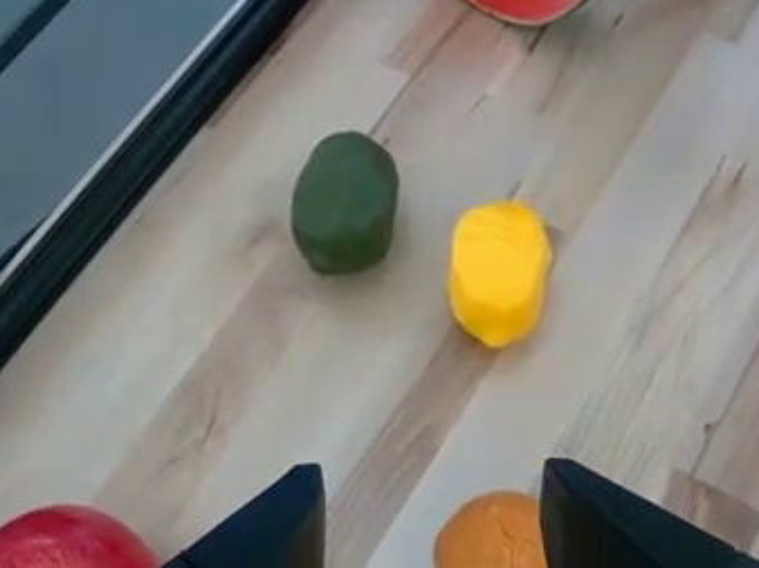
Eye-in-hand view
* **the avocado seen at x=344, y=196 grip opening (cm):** 5.0
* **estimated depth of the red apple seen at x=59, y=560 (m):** 0.272
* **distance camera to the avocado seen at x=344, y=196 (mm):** 347
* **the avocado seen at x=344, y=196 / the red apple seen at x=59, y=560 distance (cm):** 20.1
